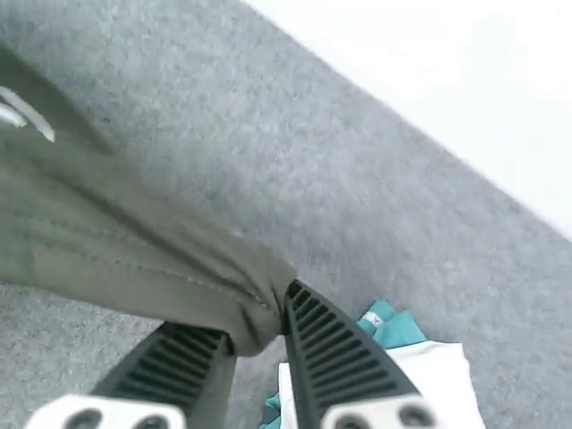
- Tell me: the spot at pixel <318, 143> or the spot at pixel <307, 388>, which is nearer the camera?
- It looks like the spot at pixel <307, 388> is nearer.
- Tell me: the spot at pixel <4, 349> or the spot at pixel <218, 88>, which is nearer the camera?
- It looks like the spot at pixel <4, 349> is nearer.
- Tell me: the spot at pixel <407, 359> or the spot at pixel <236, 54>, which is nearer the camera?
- It looks like the spot at pixel <407, 359> is nearer.
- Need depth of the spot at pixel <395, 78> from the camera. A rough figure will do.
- The camera is 0.44 metres from the spot at pixel <395, 78>.
